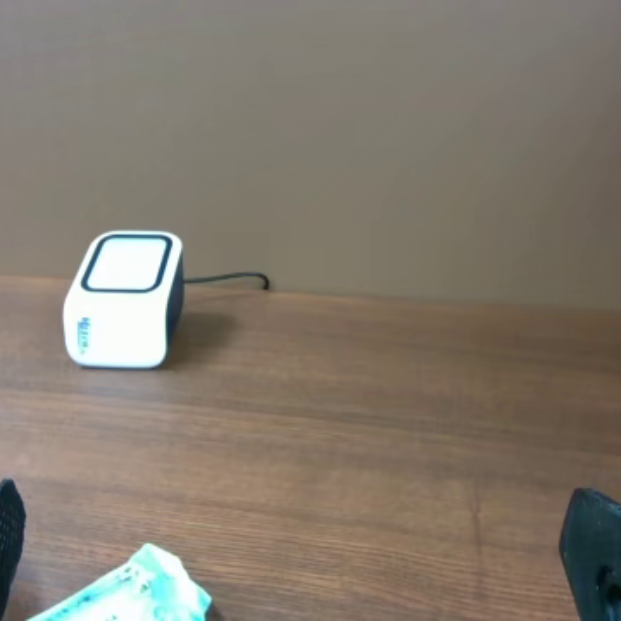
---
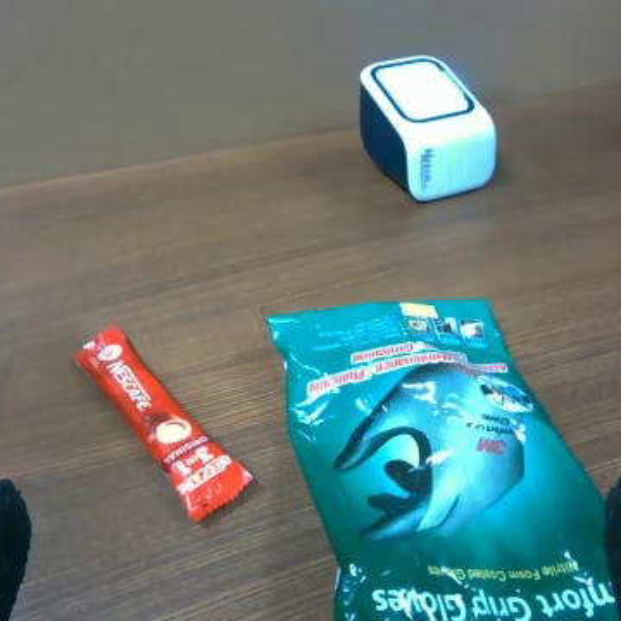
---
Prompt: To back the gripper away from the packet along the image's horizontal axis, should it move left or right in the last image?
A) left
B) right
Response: A

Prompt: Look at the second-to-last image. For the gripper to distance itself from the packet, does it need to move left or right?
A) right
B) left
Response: A

